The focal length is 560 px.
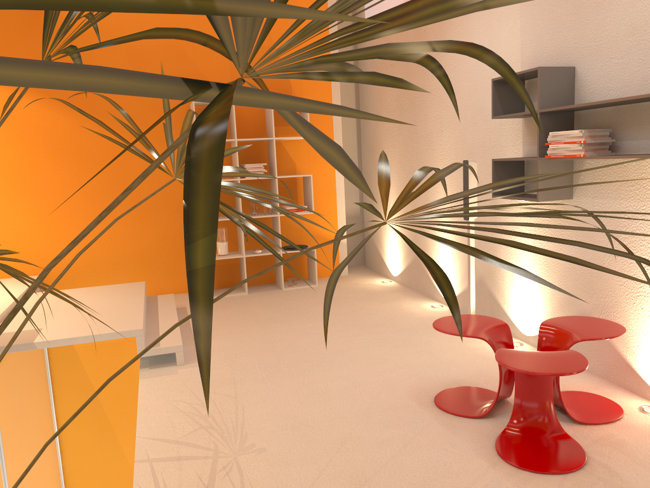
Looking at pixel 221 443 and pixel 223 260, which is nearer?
pixel 221 443

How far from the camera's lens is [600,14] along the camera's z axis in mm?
3133

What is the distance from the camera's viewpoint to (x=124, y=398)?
610cm

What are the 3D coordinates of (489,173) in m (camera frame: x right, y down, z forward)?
(1.26, -0.54, 4.30)

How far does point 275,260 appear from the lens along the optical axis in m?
6.31

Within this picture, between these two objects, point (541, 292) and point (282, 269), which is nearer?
point (541, 292)

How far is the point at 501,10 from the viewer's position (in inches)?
156

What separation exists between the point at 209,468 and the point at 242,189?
143cm

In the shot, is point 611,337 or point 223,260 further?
point 223,260

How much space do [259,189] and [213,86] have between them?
1.56m

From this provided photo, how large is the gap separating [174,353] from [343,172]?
12.0 ft

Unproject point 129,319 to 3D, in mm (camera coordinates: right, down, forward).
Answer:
(-1404, 546, 4049)

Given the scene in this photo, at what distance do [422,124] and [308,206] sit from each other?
1.60 m

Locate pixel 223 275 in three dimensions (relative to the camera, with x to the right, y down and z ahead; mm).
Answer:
(-1124, 349, 6249)

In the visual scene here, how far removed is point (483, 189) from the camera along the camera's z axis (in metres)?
1.23

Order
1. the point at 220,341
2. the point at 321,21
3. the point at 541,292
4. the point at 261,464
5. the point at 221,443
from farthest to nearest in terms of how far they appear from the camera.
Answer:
the point at 220,341, the point at 541,292, the point at 221,443, the point at 261,464, the point at 321,21

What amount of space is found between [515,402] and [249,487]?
1343 millimetres

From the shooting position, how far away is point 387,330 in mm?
4498

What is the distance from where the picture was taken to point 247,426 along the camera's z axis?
9.78 feet

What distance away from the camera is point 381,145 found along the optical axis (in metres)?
6.25

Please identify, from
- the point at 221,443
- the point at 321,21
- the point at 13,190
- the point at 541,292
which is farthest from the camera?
the point at 13,190

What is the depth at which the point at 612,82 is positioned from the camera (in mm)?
3091

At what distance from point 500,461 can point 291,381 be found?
4.72 ft
